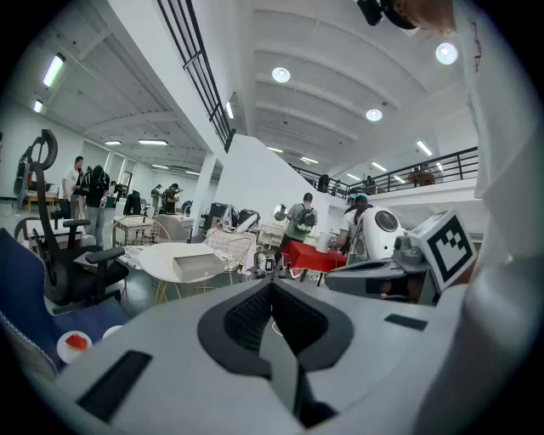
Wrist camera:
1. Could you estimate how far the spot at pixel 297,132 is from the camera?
Approximately 573.8 cm.
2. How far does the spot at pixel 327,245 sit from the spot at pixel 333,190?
About 540.7 cm.
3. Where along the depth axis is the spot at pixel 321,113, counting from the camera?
It's 441.9 cm away.
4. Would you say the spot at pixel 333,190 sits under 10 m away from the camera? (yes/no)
yes
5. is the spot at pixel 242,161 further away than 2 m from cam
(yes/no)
yes
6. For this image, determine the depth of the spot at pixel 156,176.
The depth is 502.2 cm.
